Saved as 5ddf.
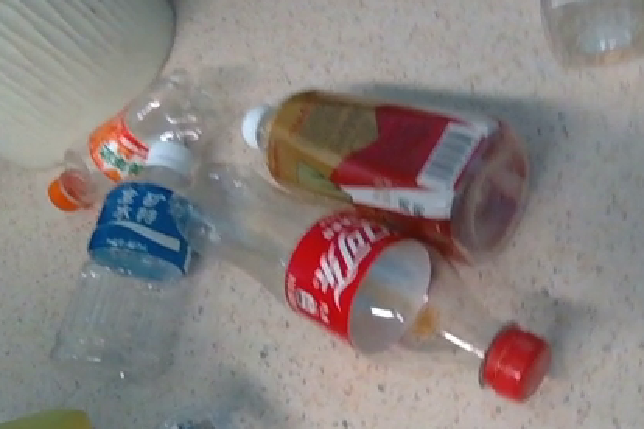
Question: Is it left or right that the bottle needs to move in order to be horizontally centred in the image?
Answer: Left

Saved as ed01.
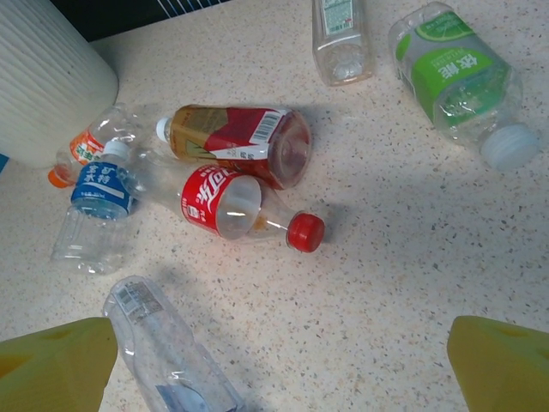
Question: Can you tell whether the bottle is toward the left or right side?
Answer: Right

